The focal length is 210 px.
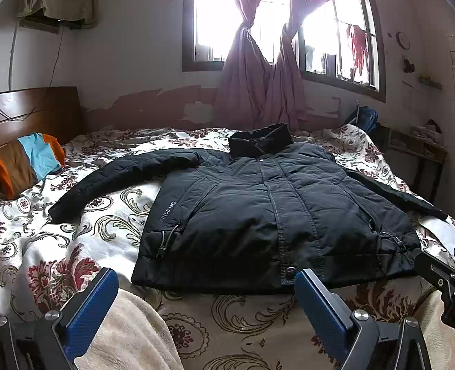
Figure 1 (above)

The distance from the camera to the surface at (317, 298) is 82 mm.
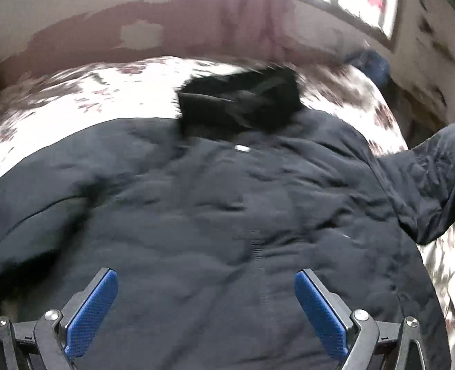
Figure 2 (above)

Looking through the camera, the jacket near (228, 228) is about 238 mm away.
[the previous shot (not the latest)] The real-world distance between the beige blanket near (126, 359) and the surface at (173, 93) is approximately 1560 mm.
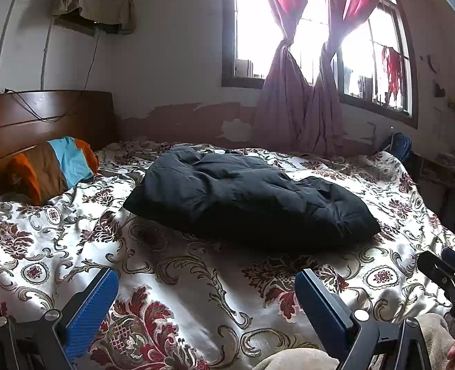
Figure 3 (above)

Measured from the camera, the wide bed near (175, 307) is 249 mm away.
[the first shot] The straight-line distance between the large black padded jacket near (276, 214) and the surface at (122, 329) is 264 mm.
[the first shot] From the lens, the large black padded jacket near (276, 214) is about 325 mm away.
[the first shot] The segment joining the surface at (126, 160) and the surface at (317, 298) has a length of 496 mm.
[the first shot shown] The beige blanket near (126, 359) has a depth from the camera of 108 mm.
